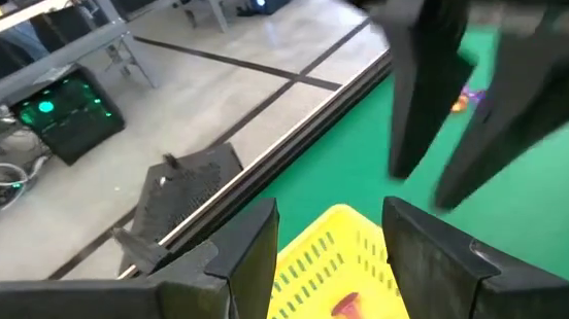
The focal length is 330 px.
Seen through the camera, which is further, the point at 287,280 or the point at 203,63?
the point at 203,63

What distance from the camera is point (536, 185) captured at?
0.822 ft

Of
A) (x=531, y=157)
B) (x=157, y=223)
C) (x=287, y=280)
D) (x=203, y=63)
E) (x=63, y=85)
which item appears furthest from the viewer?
(x=203, y=63)

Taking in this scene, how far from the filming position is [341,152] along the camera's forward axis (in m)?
0.350

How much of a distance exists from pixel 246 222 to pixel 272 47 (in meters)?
2.545

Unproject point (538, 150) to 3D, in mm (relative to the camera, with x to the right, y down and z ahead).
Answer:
(217, -7, 273)

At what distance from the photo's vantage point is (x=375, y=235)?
0.698 feet

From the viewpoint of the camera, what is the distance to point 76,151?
221.8 centimetres

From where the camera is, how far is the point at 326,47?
221.2cm

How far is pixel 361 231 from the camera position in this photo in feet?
0.738

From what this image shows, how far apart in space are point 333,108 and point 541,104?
28.1cm

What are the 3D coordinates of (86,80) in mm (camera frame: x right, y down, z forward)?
(-1237, -494, 2121)

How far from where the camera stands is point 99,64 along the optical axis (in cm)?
284.2

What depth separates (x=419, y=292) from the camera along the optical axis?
3.14 inches

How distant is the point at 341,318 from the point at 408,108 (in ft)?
0.513

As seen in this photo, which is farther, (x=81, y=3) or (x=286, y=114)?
(x=81, y=3)

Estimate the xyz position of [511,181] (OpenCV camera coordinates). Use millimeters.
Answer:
(184, 18, 260)

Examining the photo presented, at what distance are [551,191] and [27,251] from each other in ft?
7.015

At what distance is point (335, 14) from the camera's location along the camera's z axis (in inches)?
100.93

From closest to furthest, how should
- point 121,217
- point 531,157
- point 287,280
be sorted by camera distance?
point 287,280, point 531,157, point 121,217

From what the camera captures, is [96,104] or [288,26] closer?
[96,104]

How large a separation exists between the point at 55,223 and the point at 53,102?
76.3 centimetres

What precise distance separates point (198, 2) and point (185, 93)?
1529 mm
